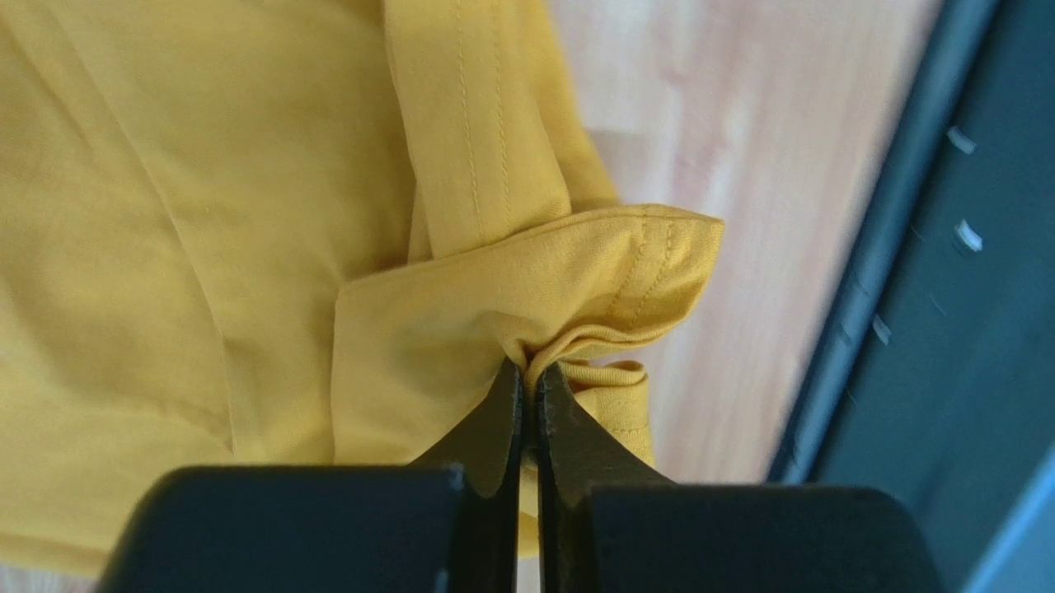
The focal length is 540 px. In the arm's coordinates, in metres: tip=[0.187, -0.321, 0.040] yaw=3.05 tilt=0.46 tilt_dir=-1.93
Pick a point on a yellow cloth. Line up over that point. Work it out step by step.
Yellow cloth: pixel (283, 157)
Spot straight below the gripper: (521, 319)
Error right in the image ≈ -0.065 m
Error up in the image ≈ 0.054 m
Image right, in the arm's axes = (cos(yaw), sin(yaw)) = (cos(3.05), sin(3.05)) = (-0.996, 0.091)
Image up, in the arm's axes = (-sin(yaw), cos(yaw)) = (-0.091, -0.996)
Move = error right × image right + error up × image up = -0.065 × (-0.996, 0.091) + 0.054 × (-0.091, -0.996) = (0.060, -0.060) m
Target = tip + move = (0.187, -0.321) + (0.060, -0.060) = (0.247, -0.381) m
Length of the move = √(0.060² + (-0.060)²) = 0.085 m
Lined up before the move (within 0.02 m)? 0.085 ≥ 0.02, so no
